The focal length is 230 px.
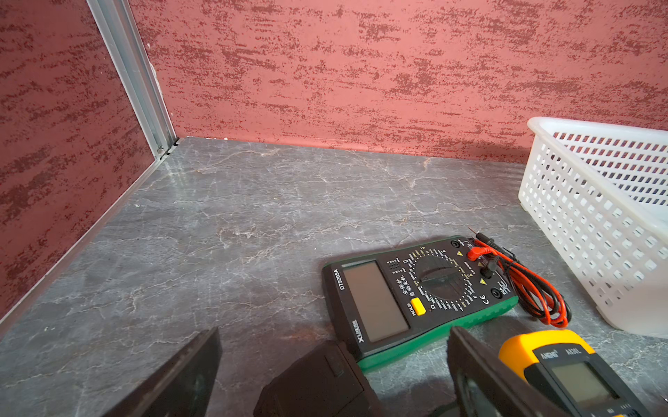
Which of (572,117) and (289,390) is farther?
(572,117)

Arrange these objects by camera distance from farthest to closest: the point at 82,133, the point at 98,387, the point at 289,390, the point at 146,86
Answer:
1. the point at 146,86
2. the point at 82,133
3. the point at 98,387
4. the point at 289,390

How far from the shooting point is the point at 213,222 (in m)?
0.275

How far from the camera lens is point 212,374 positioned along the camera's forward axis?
3.57 inches

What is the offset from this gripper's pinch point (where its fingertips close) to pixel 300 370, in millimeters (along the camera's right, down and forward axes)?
(-19, 45, 50)

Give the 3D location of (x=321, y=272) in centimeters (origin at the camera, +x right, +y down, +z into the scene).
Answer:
(-1.1, 6.3, 24.1)

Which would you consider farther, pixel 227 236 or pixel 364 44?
pixel 364 44

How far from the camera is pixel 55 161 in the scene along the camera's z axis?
0.879ft

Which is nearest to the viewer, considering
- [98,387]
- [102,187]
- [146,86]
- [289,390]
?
[289,390]

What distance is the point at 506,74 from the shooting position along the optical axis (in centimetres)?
37.9

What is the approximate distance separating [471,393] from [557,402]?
0.128 metres

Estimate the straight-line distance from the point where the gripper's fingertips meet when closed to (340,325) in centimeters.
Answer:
9.7

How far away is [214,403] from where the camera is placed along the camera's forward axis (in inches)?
6.34

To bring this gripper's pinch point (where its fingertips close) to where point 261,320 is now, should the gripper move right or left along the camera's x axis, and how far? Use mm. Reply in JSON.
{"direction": "left", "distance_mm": 60}

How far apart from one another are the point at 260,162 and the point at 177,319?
0.769ft

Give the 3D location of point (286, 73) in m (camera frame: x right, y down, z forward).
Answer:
(-0.074, -0.201, 0.377)

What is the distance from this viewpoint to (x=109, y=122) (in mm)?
334

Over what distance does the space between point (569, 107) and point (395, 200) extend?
0.374 metres

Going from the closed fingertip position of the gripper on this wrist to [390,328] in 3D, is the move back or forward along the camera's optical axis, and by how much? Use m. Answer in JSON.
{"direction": "forward", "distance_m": 0.087}

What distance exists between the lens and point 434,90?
1.294 ft

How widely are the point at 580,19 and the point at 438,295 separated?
17.09 inches

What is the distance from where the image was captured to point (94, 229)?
31.5 cm

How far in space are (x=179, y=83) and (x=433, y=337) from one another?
1.586 feet

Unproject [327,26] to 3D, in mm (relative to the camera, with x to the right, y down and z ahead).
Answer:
(-6, -244, 340)

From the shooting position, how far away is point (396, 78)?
383mm

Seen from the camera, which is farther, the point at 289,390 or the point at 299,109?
the point at 299,109

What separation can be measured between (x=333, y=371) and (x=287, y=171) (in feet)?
0.891
